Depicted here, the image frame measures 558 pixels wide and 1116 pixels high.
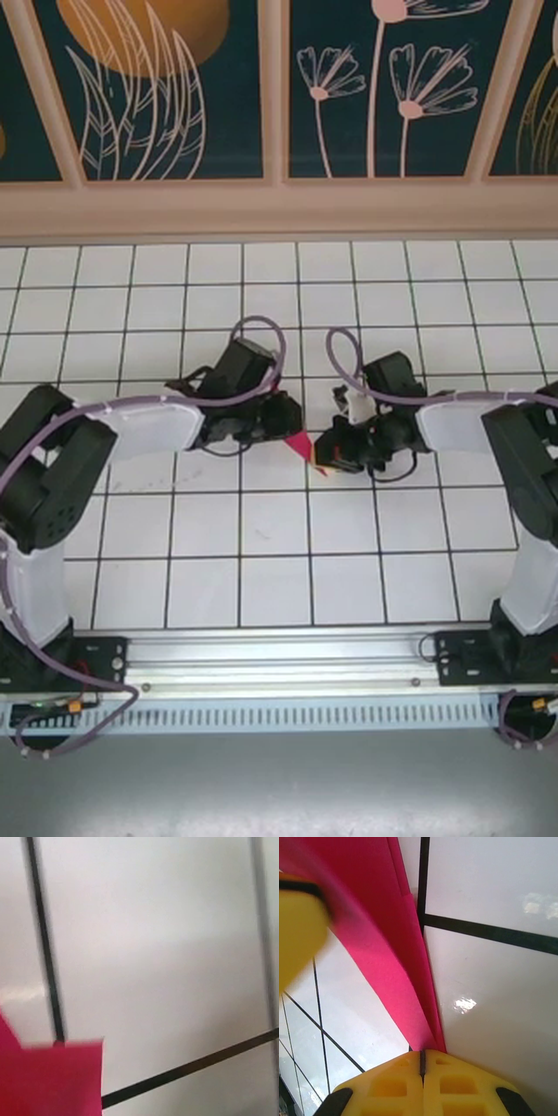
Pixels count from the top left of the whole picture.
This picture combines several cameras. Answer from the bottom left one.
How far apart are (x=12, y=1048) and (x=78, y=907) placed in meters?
0.046

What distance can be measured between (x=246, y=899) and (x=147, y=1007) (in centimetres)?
6.4

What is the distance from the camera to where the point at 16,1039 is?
106 millimetres

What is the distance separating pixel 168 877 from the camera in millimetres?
146

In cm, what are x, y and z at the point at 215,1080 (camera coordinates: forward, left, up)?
(16.0, -2.7, -3.8)

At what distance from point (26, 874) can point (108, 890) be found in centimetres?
2.7

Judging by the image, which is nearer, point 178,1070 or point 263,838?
point 178,1070

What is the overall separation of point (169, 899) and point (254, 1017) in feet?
0.201

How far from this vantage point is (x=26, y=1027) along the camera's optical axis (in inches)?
4.30

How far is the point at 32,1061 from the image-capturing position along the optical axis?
0.095m

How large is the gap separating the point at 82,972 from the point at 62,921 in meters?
0.015

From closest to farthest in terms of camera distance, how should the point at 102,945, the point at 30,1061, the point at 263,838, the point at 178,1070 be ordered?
the point at 30,1061, the point at 102,945, the point at 178,1070, the point at 263,838

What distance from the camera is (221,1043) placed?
16.2cm

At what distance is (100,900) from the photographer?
0.127 m

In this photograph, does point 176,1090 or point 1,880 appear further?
point 176,1090

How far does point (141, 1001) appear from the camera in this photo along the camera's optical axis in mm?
137

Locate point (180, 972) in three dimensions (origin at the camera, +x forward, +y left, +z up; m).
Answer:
(0.149, -0.013, 0.001)

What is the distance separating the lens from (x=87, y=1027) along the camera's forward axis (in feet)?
0.401

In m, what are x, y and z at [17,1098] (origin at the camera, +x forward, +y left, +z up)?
(0.092, 0.027, -0.027)

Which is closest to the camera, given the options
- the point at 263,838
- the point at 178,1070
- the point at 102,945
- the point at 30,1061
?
the point at 30,1061

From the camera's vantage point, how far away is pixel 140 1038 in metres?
0.136

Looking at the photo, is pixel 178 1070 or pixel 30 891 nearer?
pixel 30 891
